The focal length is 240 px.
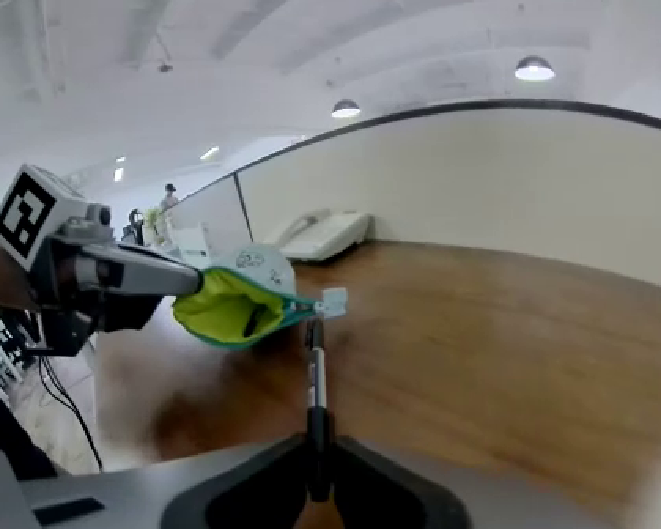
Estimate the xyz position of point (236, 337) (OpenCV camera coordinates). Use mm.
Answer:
(-90, 67, 209)

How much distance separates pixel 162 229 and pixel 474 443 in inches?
82.92

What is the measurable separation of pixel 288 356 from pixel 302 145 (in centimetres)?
58.4

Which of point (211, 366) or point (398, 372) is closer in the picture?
point (398, 372)

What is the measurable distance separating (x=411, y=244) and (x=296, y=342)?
0.360 m

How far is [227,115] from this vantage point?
373.3 cm

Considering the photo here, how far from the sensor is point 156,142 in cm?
329.7

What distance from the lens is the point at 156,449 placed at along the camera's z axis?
122 mm

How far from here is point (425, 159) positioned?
0.446m

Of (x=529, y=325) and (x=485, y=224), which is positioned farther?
(x=485, y=224)

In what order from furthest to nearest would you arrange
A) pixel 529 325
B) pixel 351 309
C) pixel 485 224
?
pixel 485 224 > pixel 351 309 > pixel 529 325

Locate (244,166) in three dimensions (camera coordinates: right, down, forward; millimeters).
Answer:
(-298, -356, 815)

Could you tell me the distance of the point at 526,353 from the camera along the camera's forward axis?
0.536ft

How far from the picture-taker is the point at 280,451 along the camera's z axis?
0.246 feet

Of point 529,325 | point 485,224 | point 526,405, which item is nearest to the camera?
point 526,405

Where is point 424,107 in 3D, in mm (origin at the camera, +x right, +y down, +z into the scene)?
(178, -313, 427)

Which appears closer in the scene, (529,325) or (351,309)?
(529,325)

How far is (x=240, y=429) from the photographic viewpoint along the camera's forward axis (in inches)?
5.50

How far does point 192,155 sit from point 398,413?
16.841ft

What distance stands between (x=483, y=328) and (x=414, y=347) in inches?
3.10

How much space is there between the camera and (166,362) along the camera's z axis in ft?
0.765

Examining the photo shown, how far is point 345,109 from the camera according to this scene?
4.023 m
